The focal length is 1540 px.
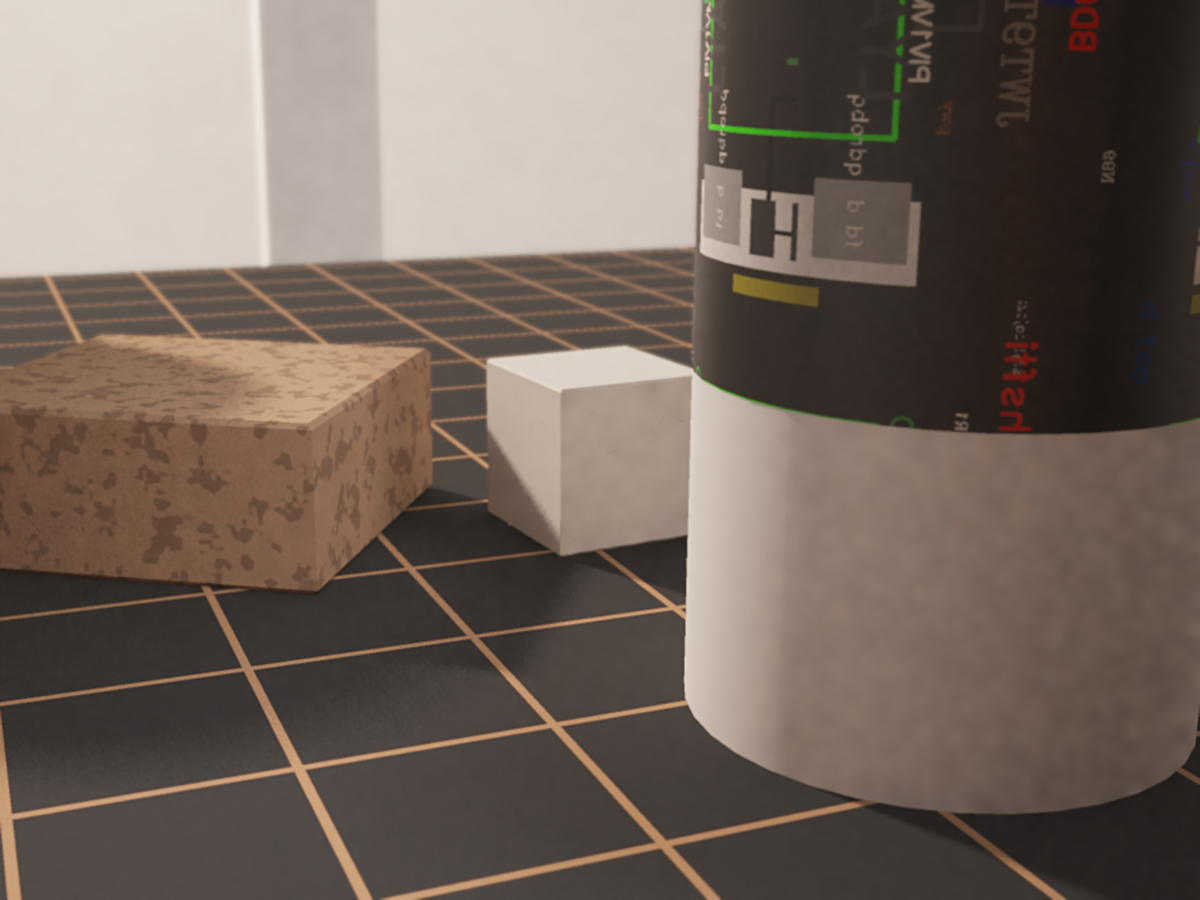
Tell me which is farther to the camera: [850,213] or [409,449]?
[409,449]

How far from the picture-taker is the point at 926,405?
148 millimetres

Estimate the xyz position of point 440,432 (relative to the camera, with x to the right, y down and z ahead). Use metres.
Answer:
(-0.032, -0.004, 0.311)

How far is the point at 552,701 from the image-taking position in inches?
7.21

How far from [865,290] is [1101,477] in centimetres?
2.9

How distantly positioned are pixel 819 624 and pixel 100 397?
0.395 ft

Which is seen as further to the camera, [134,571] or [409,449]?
[409,449]

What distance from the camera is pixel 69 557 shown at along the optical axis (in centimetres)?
22.3

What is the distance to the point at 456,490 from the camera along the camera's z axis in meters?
0.270

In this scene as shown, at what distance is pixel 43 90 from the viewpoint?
285.0 centimetres

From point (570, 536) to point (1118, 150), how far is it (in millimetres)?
115

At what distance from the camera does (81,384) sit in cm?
23.4

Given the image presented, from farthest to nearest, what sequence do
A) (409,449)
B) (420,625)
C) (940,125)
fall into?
(409,449), (420,625), (940,125)

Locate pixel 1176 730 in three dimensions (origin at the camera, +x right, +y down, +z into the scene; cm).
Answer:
(6.2, 3.0, 16.5)

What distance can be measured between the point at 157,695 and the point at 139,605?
0.106 feet

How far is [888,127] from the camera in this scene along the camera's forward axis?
143mm

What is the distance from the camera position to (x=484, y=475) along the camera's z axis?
28.0 cm
